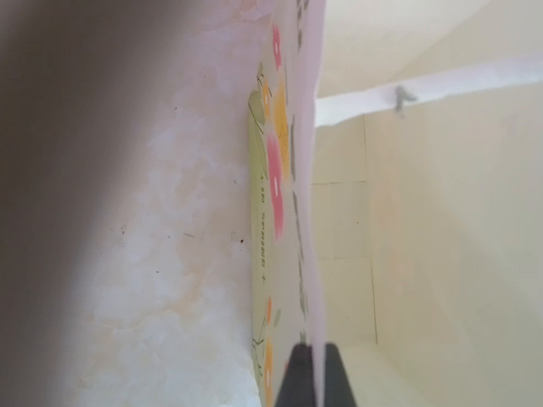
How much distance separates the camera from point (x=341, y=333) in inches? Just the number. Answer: 12.7
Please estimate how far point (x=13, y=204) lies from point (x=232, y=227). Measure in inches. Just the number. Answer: 6.5
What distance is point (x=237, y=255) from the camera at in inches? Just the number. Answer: 12.9
